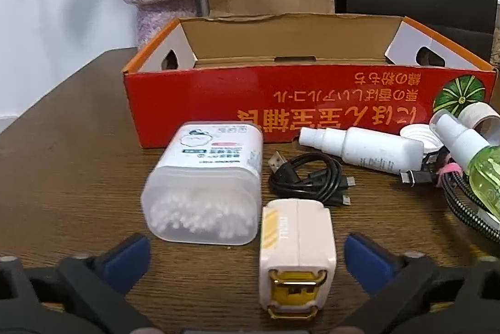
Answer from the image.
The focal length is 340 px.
To get the white cotton-swab container at (200,194) to the red cardboard box at (287,73), which way does it have to go in the frame: down or up?
[A] up
[B] down

[A] up

Moving the white cotton-swab container at (200,194) horizontally to reach the red cardboard box at (287,73): right or left?
[A] left
[B] right

[B] right

Would you say the white cotton-swab container at (200,194) is narrower than 6 inches?
[A] No
[B] Yes

[B] Yes

